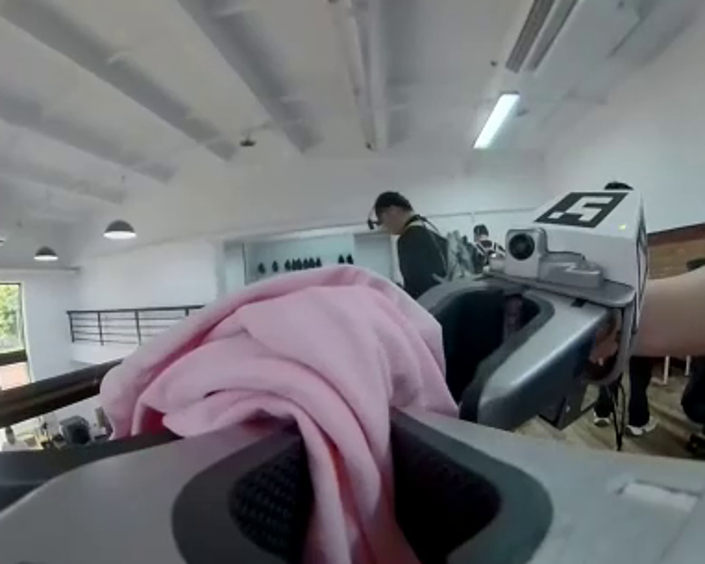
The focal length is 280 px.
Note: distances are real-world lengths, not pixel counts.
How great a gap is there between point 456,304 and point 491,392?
9.6 cm

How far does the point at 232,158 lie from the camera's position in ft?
14.96

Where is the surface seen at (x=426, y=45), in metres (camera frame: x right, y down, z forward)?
(0.738, -2.386, 2.237)

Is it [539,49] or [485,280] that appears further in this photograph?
[539,49]

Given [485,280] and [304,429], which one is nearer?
[304,429]

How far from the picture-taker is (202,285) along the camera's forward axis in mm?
5091

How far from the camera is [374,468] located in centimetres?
9.2

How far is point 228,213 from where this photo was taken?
4.91 m

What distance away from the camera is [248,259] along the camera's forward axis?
5566 mm

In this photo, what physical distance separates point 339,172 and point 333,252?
1.57 meters

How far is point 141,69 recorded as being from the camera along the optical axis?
218.7 centimetres

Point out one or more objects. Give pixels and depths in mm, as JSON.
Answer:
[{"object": "clothing", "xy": [306, 365], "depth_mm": 102}]

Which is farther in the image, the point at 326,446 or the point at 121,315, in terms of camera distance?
the point at 121,315

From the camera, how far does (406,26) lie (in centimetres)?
200.4

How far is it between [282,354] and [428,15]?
305.3cm

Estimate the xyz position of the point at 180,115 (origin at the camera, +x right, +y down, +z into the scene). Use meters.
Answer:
(-2.392, -2.269, 3.160)

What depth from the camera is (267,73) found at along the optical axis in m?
2.65

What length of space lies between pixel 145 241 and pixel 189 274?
128.9 centimetres
